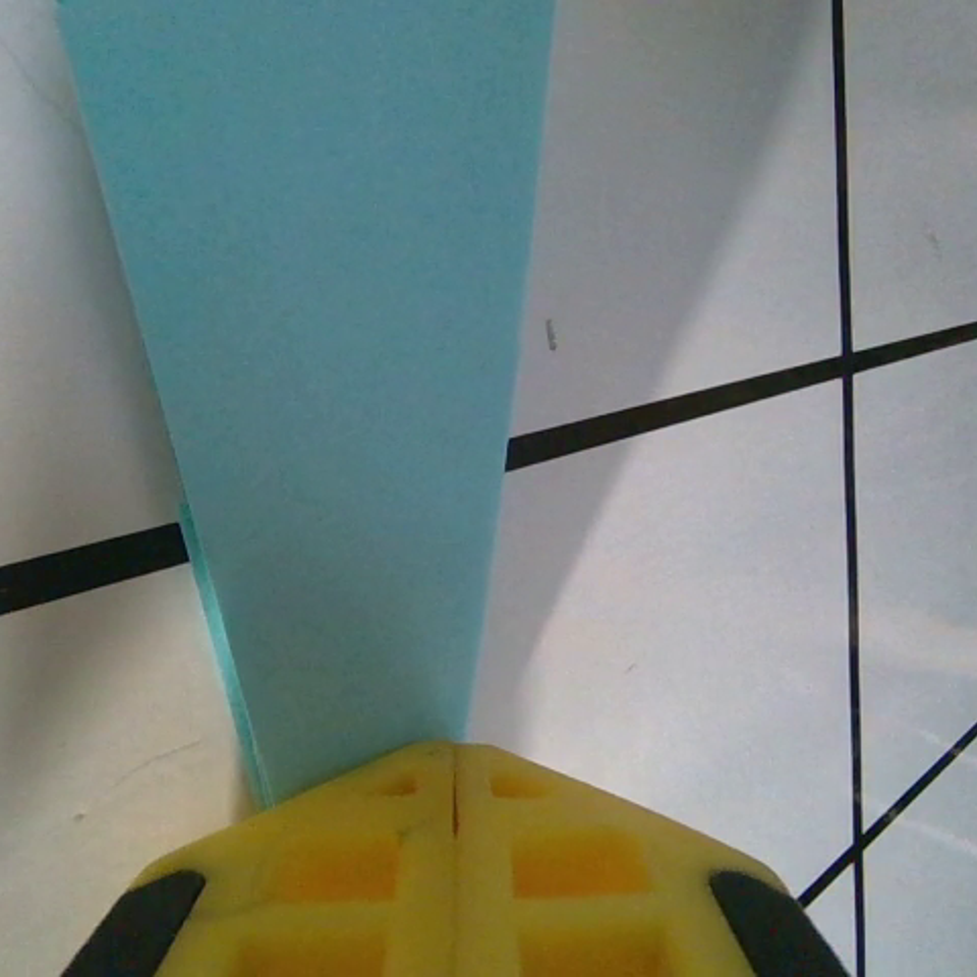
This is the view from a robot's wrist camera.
Prompt: Find the left/right offset of the paper located at (324, 367) relative to the tips of the gripper. Roughly is fine.
Response: 12 mm left

Prompt: Would the paper located at (324, 367) remain out ahead of the end effector after it moves 20 mm forward? Write 1 for yes and 0 for no.
Response: 0

Prompt: Is the paper located at (324, 367) higher or lower than the gripper's aim point in the wrist camera, and by what distance? Roughly is fine.
Response: 48 mm up

